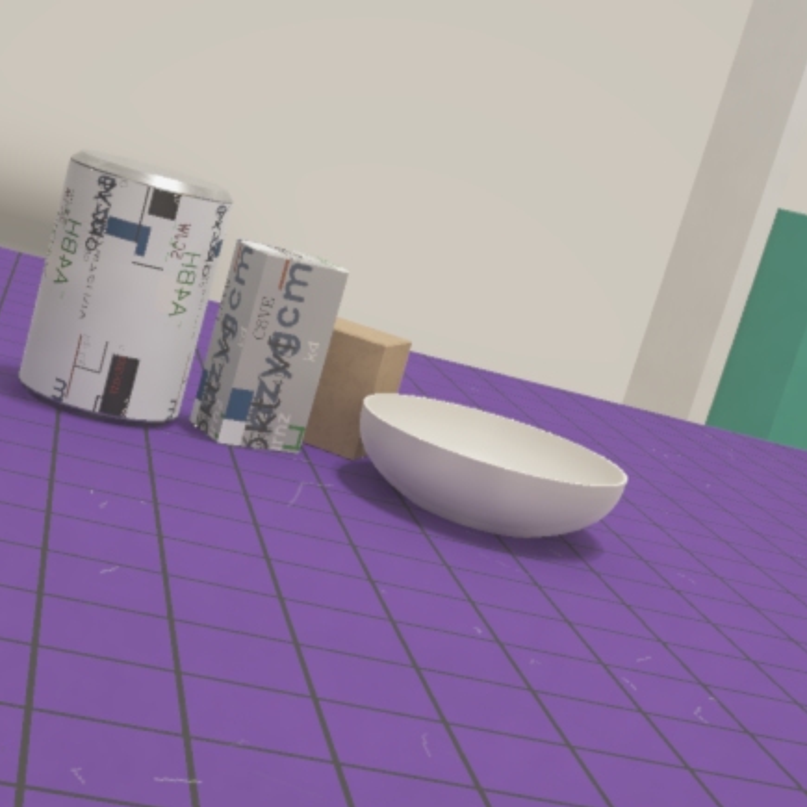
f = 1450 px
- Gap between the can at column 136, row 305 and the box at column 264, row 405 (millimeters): 7 millimetres
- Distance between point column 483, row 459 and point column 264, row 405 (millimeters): 124 millimetres
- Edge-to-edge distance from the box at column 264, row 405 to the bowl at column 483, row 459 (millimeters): 23 millimetres
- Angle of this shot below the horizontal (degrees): 10 degrees
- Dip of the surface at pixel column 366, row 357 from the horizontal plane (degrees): 90 degrees
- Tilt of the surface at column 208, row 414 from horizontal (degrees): 90 degrees
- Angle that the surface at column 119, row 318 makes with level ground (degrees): 90 degrees
